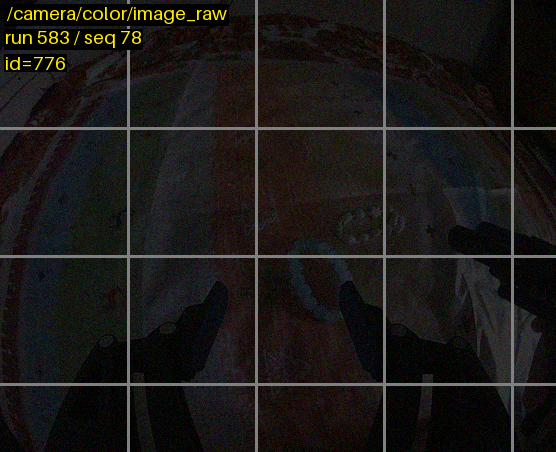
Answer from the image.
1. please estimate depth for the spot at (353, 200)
226 millimetres
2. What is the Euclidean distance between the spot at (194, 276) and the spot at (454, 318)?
255 millimetres
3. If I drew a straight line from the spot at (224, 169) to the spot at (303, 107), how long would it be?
180 millimetres
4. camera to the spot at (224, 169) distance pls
240 millimetres
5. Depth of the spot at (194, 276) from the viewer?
174 millimetres
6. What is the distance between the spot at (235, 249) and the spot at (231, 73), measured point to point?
389 millimetres
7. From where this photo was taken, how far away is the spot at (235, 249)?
191 millimetres
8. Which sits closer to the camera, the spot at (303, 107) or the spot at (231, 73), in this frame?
The spot at (303, 107)
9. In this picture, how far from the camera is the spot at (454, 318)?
161 millimetres
